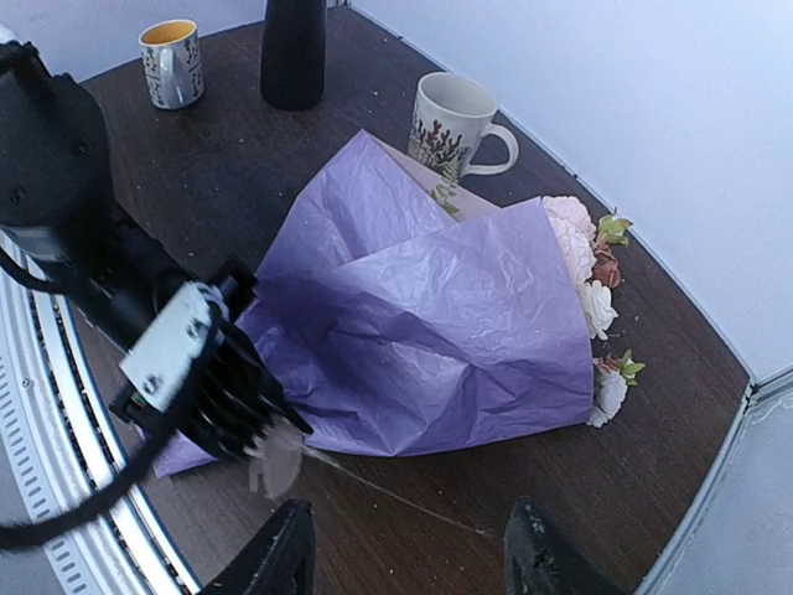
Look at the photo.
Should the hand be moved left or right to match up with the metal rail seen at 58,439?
left
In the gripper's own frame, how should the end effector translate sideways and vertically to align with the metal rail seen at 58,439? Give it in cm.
left 33.2 cm and down 15.8 cm
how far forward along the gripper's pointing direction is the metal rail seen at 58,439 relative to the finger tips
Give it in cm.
14.9 cm
